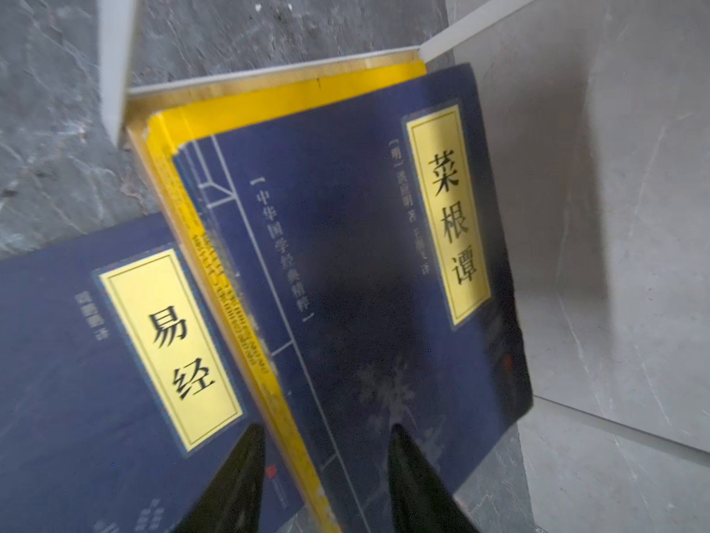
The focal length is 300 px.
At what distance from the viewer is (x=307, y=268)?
102 millimetres

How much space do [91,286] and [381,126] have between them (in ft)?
0.443

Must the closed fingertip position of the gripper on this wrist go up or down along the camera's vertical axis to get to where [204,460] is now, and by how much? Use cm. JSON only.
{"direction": "down", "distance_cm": 4.5}

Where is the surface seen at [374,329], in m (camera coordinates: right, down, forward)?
(0.007, 0.024, 0.121)

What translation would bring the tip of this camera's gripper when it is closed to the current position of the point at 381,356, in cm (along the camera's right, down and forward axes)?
(2.1, -1.6, 3.0)

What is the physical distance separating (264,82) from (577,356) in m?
0.428

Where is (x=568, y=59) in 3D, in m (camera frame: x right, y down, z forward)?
(0.185, -0.169, 0.282)

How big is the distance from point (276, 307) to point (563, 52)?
336 millimetres

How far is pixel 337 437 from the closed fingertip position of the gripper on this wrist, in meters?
0.024

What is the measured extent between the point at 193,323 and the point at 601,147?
35.8 cm

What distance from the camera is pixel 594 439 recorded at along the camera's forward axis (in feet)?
1.333

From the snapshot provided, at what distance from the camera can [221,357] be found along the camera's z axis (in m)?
0.151

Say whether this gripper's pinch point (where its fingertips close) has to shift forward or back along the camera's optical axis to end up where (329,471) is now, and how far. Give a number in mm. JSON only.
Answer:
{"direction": "forward", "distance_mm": 20}

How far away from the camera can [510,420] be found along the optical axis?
0.579 feet

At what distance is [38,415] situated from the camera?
10.7cm

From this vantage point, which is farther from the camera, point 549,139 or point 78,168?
point 549,139

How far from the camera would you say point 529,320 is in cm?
39.5

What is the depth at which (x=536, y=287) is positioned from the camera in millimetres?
374

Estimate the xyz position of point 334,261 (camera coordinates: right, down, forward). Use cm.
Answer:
(-0.8, -0.1, 10.8)

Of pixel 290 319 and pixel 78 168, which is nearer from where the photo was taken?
pixel 290 319

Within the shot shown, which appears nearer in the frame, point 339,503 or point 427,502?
point 427,502

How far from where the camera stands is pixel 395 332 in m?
0.127

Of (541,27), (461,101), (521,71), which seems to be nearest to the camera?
(461,101)

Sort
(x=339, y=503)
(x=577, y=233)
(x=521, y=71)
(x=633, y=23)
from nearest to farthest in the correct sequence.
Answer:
(x=339, y=503) → (x=633, y=23) → (x=521, y=71) → (x=577, y=233)

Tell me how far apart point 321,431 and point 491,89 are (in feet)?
1.133

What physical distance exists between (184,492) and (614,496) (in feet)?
1.730

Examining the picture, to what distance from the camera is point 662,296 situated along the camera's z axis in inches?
12.11
